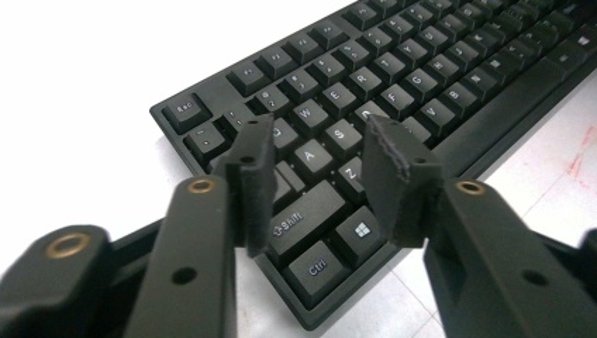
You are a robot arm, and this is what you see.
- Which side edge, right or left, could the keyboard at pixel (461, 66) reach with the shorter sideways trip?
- Right.
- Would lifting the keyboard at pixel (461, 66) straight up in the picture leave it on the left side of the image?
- No.
